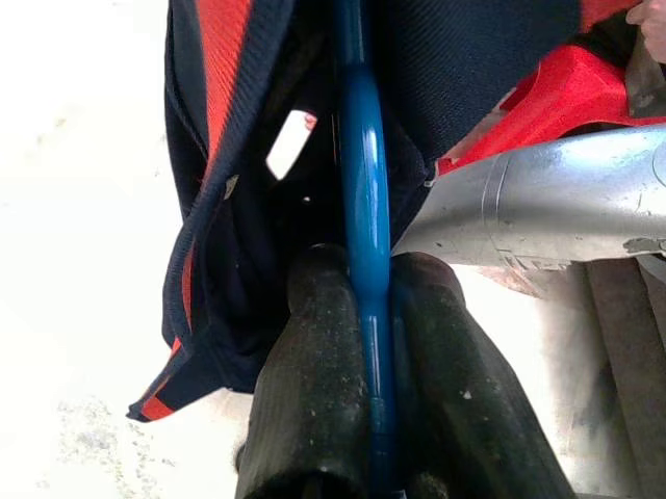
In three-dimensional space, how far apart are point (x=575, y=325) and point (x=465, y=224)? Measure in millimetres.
785 mm
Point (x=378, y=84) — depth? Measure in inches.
3.2 in
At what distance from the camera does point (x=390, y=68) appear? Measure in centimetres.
7.9 cm
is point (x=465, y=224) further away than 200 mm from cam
yes
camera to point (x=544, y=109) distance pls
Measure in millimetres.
630 mm
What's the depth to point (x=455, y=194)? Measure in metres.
0.365 m
